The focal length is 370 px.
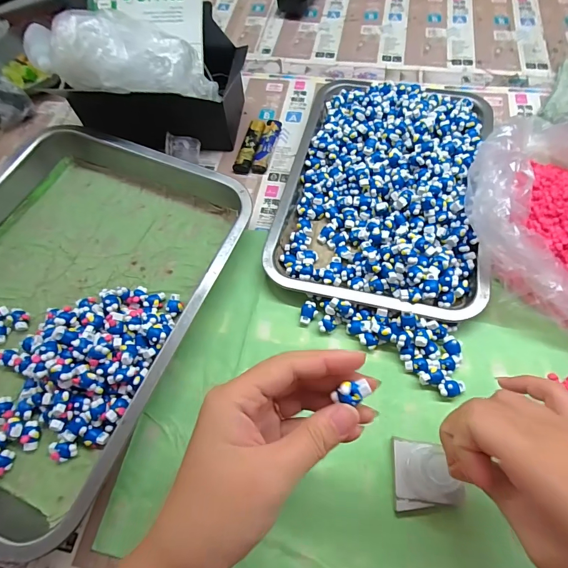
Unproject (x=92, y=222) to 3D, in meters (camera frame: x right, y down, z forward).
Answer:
(-0.211, -0.068, 0.405)

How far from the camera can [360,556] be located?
0.853ft

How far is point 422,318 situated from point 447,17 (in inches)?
20.42

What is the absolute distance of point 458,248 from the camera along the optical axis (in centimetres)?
34.9

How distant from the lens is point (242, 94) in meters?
0.492

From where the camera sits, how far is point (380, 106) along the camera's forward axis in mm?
429

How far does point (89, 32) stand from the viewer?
0.358m

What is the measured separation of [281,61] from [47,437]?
1.784 feet

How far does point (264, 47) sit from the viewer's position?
21.80 inches

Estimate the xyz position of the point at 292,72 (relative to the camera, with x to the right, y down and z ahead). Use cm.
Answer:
(1.2, -30.3, 52.4)

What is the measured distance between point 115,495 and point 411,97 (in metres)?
0.503

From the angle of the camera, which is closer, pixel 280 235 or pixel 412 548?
pixel 412 548

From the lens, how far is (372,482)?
0.920ft

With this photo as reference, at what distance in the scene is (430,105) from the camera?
42.2cm

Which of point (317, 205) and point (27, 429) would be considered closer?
point (27, 429)

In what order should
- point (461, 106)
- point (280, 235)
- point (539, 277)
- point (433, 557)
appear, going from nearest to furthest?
1. point (433, 557)
2. point (539, 277)
3. point (280, 235)
4. point (461, 106)

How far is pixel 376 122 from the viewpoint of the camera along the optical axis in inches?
16.27

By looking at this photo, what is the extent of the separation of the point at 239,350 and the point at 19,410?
19.2 centimetres

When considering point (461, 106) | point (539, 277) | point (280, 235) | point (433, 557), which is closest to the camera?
point (433, 557)

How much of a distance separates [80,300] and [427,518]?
0.355 m

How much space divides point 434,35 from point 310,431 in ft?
1.983

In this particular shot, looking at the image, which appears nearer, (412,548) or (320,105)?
(412,548)

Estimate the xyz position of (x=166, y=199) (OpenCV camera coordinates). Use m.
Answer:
(-0.134, -0.096, 0.420)
